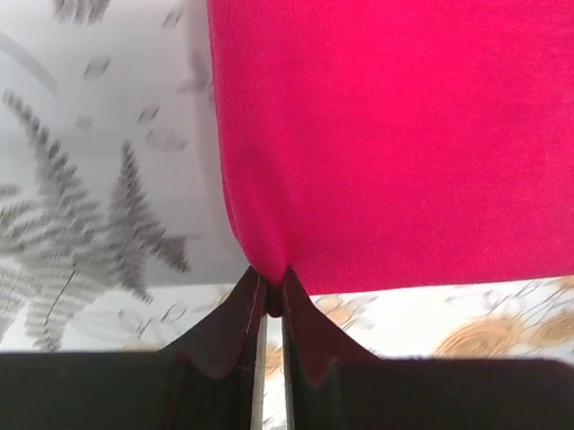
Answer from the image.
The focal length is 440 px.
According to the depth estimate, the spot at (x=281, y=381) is 8 inches from the camera.
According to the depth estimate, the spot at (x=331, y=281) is 6 inches from the camera.
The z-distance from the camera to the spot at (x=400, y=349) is 8 inches.
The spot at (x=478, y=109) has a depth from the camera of 5 inches.
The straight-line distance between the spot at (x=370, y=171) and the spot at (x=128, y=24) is 3 inches.
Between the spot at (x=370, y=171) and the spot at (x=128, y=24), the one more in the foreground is the spot at (x=128, y=24).
